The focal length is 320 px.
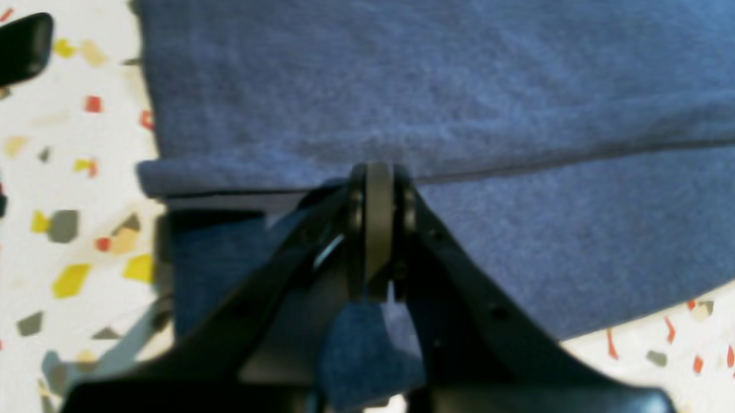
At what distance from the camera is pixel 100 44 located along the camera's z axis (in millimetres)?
150

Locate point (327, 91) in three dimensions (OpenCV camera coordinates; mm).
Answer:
(-20, -56, 159)

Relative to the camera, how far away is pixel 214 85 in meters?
0.152

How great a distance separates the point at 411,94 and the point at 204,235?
11.8 centimetres

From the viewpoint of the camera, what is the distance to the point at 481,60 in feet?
0.579

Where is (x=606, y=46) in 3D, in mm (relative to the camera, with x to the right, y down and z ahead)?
(146, -98, 192)

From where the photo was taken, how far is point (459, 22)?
0.181 meters

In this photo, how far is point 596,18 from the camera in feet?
0.644

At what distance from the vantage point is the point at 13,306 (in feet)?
0.398

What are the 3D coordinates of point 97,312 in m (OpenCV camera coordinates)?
(-0.103, 0.041, 0.124)

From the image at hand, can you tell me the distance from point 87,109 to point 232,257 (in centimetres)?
9.3

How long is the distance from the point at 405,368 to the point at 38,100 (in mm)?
190

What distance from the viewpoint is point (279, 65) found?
0.159 metres

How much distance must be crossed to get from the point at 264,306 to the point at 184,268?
0.083 m

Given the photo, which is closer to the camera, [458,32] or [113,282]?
[113,282]

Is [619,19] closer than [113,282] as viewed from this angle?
No

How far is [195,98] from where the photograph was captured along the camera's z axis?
15.0 cm

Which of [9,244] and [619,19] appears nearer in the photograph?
[9,244]

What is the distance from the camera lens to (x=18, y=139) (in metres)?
0.136

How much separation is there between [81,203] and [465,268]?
151 mm

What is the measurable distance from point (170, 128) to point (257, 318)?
120 millimetres
